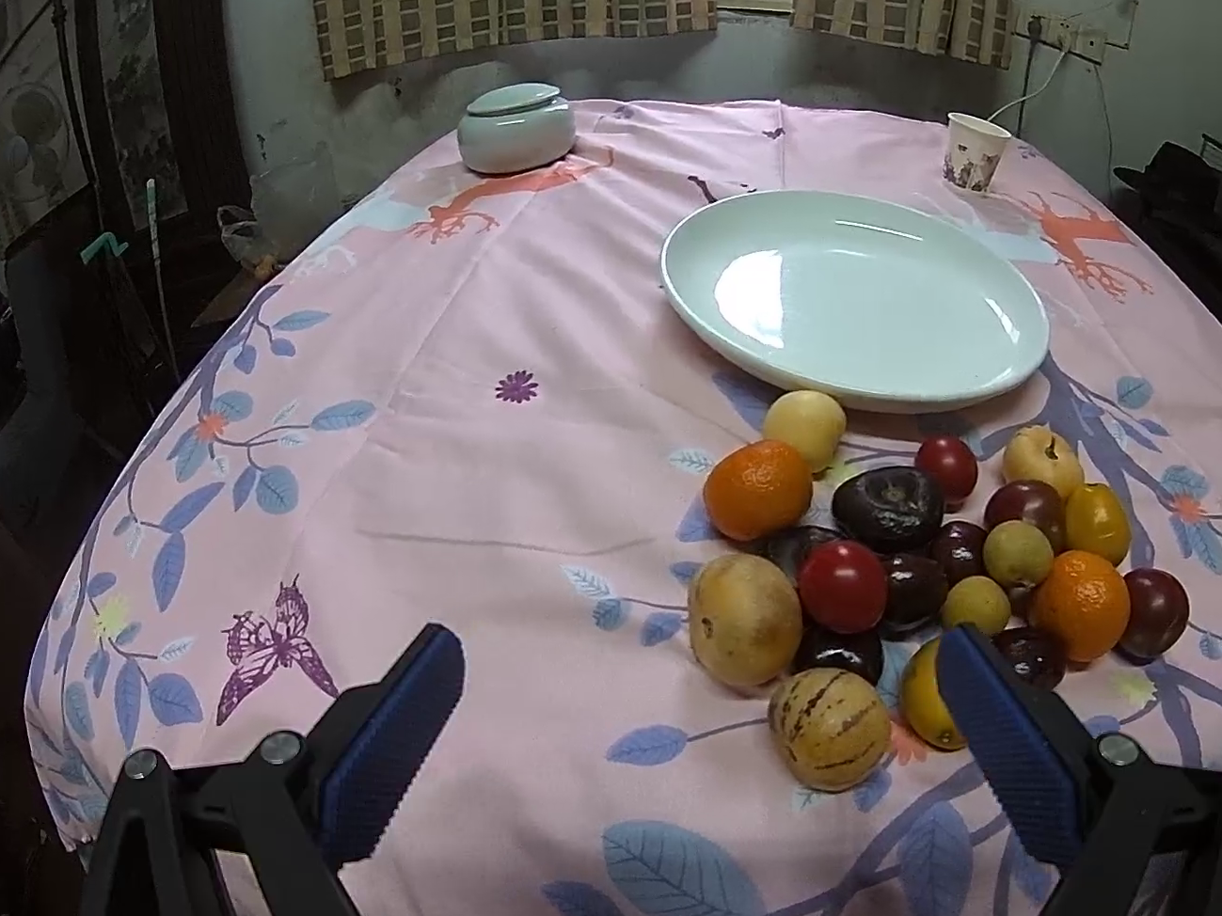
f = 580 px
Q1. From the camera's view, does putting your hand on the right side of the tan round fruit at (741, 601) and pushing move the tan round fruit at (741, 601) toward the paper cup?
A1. no

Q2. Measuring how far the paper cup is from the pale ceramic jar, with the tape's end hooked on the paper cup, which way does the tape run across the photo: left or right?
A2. left

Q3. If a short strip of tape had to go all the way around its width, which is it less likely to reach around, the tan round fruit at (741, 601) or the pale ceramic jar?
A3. the pale ceramic jar

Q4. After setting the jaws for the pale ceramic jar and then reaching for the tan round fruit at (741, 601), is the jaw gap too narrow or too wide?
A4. too wide

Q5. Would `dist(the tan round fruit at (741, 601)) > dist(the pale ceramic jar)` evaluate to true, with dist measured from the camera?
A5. no

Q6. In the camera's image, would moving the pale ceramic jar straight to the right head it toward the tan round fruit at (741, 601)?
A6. yes

